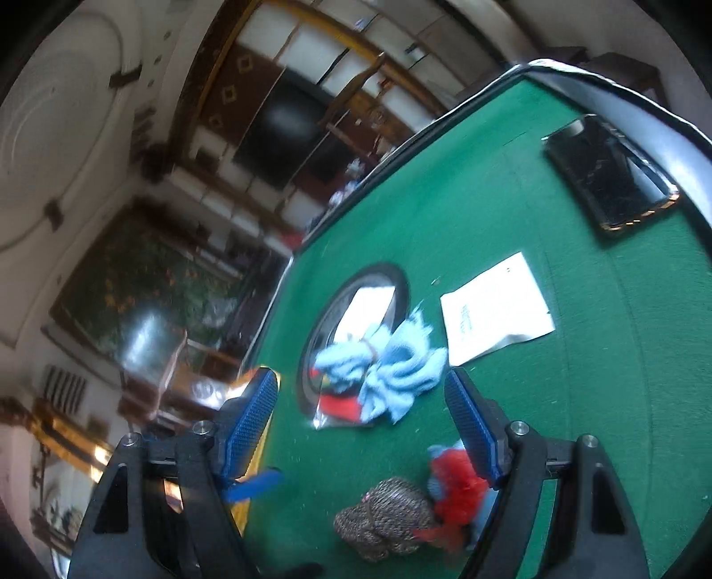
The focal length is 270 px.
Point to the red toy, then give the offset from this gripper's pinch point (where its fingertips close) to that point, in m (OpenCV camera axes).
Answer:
(454, 486), offset (0.047, 0.056, -0.022)

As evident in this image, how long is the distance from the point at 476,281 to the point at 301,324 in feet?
1.20

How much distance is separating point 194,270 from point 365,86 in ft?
9.79

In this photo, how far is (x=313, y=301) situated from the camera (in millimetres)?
525

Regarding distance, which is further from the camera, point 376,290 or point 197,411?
point 197,411

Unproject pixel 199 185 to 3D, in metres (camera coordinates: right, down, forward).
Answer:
(-1.958, -1.422, 2.760)

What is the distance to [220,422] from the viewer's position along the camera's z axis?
7.3cm

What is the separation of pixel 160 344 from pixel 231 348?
1.55 meters

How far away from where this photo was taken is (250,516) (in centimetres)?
29.0

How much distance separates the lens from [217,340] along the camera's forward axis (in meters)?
1.86

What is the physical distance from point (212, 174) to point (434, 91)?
2.56 m

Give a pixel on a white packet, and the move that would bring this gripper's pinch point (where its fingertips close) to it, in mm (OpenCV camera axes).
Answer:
(494, 312), offset (99, -28, 54)

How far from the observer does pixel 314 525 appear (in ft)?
0.66

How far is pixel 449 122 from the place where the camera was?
1.417ft

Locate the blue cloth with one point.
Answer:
(391,365)

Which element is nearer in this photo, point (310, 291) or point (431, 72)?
point (310, 291)

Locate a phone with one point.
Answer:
[609, 178]

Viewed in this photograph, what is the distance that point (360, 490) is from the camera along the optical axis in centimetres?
19.3

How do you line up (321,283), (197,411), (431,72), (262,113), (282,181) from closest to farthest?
(321,283), (197,411), (431,72), (262,113), (282,181)

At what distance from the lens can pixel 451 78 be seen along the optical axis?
147.8 cm

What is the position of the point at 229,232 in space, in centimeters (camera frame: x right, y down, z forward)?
(-174.9, -92.7, 337.4)
